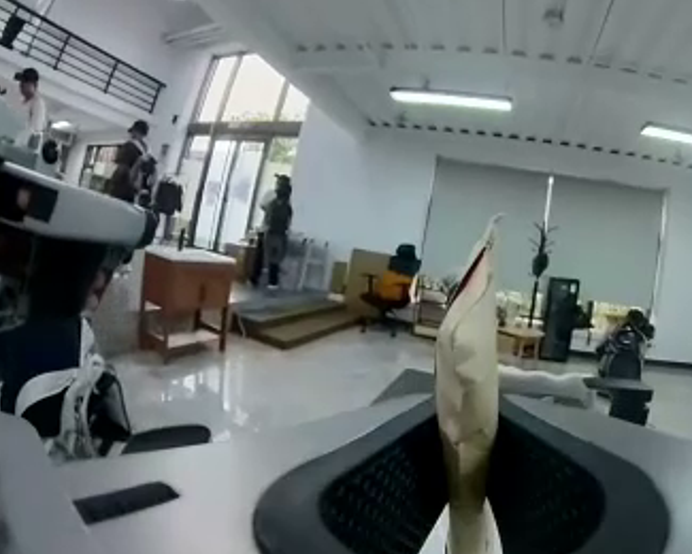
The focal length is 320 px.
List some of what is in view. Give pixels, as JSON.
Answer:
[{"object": "toothbrush", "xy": [465, 388]}]

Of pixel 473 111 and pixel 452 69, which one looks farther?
pixel 473 111

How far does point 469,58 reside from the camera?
222.5cm

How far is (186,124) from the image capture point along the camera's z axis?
258.38 inches

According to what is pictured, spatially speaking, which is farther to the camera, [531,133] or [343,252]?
[343,252]

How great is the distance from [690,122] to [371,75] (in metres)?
3.515

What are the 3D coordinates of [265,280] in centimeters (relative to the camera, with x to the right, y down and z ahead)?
(-106.8, 4.9, 448.9)

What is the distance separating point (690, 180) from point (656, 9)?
329.7cm

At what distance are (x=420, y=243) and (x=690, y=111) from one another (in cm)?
368.1

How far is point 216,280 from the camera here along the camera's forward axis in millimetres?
2649

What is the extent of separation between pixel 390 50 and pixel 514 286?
3321 mm

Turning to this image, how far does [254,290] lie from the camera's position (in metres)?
4.264

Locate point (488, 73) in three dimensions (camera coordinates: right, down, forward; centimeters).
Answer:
(110.6, -175.3, 222.2)

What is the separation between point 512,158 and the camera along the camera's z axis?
3823 mm

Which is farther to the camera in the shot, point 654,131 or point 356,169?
point 356,169

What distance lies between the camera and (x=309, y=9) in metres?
2.257

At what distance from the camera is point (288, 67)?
9.832 ft

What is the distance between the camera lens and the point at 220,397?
218.8cm
